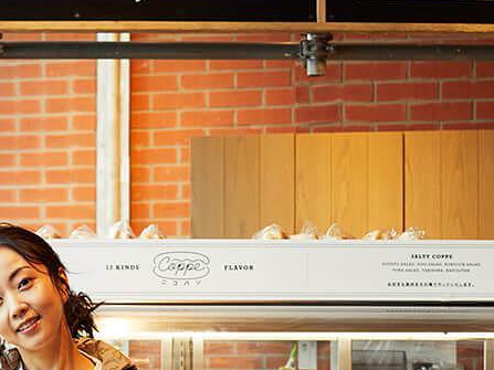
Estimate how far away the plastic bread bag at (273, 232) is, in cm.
316.4
